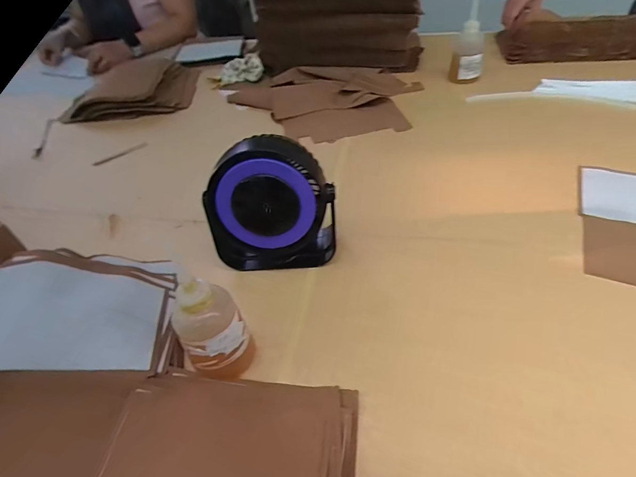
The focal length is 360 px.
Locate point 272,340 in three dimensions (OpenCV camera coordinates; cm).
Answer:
(-5.0, 11.4, 40.2)

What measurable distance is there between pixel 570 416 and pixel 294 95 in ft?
2.314

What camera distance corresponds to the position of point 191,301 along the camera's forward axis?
0.993 feet

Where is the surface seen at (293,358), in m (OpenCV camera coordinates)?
(-0.026, 0.125, 0.377)

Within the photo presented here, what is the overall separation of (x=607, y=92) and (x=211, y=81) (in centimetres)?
87.0

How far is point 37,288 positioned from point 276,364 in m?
0.235

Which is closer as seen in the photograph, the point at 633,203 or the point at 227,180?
the point at 227,180

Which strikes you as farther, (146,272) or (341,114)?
(341,114)

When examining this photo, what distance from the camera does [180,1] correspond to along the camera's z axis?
119.0 centimetres

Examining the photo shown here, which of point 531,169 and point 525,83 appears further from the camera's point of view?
point 525,83

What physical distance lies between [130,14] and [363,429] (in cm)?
129.7

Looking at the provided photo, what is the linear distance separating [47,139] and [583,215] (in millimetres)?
979

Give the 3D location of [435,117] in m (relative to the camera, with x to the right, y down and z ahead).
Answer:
(0.229, -0.236, 0.704)

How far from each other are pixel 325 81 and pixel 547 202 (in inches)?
20.49

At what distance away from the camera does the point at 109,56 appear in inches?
41.14

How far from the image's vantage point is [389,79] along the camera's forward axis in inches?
32.63

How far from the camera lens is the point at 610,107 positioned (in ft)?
2.154

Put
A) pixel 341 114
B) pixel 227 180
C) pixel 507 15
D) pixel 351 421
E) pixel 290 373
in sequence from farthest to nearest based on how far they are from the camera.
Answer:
1. pixel 507 15
2. pixel 341 114
3. pixel 227 180
4. pixel 290 373
5. pixel 351 421

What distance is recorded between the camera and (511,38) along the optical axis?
87.9 cm

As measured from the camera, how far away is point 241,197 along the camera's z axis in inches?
16.21

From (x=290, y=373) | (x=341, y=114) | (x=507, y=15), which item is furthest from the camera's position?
(x=507, y=15)

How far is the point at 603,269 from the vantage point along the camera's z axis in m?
0.421

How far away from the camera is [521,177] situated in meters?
0.563
